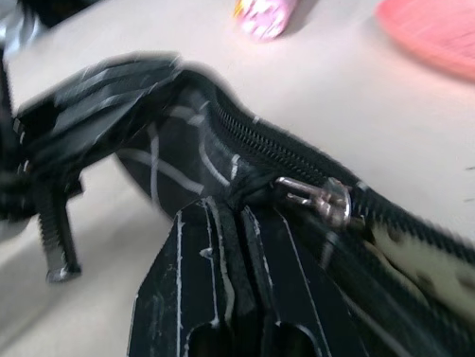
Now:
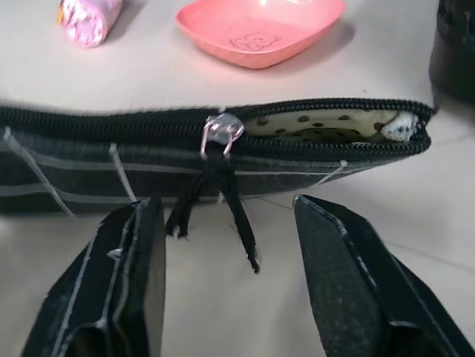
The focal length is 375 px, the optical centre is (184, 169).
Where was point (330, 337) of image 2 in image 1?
on the gripper
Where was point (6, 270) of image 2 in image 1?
hidden
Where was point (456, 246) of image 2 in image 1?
out of view
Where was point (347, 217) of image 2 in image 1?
on the gripper
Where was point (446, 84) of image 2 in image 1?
out of view
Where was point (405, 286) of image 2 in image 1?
on the gripper
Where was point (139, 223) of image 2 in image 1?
on the gripper
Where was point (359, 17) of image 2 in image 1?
out of view
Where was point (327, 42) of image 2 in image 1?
out of view
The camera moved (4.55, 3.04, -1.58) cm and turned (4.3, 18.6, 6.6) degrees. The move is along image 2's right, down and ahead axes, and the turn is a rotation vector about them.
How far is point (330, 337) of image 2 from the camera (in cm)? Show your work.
In image 1: it moves with the camera, so can't triangulate
Estimated depth ≈ 7.7 cm
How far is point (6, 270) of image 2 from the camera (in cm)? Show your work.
In image 1: hidden, so can't triangulate
Estimated depth ≈ 21.4 cm
